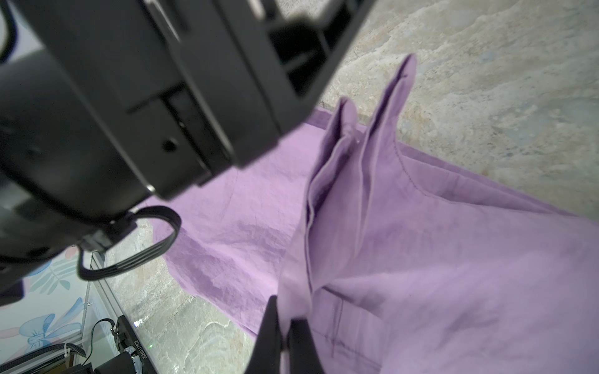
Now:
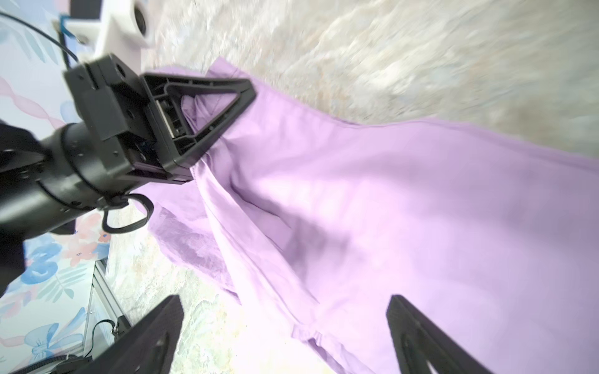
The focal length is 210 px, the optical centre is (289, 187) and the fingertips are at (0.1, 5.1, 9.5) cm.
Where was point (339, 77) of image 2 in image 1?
[415, 91]
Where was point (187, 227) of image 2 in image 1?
[200, 247]
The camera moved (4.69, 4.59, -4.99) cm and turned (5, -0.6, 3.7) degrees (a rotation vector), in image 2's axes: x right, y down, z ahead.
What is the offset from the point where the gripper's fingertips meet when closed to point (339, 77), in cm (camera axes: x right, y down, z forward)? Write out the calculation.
Match in image 1: (415, 91)
Lens distortion: small
With the camera's turn undone = (415, 91) rotated by (-5, 0.6, -3.7) degrees = (408, 104)
Parallax in x = 408 - 339 = 69 px
Pixels from centre = 408 - 289 = 119 px
Depth = (focal length * move right - pixels from centre * move ahead) / parallax = (210 * 4.69 - 119 * (-4.99)) / 69 = (984.9 - (-593.81)) / 69 = 1578.71 / 69 = 22.9 cm
Right of the camera: about 5.5 cm
Down from the camera: about -11.1 cm
From the fingertips = (right, down, depth) - fingertips = (5.5, -11.1, 22.9) - (0.1, 5.1, 9.5) = (5.4, -16.2, 13.4) cm
Would closing now pinch that exact spot? no
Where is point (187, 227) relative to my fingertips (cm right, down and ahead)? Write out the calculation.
Match in image 1: (200, 247)
Lens distortion: small
With the camera's turn undone = (200, 247) rotated by (-5, 0.6, -3.7) degrees = (205, 273)
Parallax in y = 273 - 227 = 46 px
Pixels from centre = 273 - 187 = 86 px
Depth = (focal length * move down - pixels from centre * move ahead) / parallax = (210 * 4.59 - 86 * (-4.99)) / 46 = (963.9 - (-429.14)) / 46 = 1393.04 / 46 = 30.3 cm
Right of the camera: about -14.5 cm
Down from the camera: about 5.4 cm
From the fingertips = (right, down, depth) - fingertips = (-14.5, 5.4, 30.3) - (0.1, 5.1, 9.5) = (-14.6, 0.3, 20.8) cm
Would closing now pinch that exact spot? no
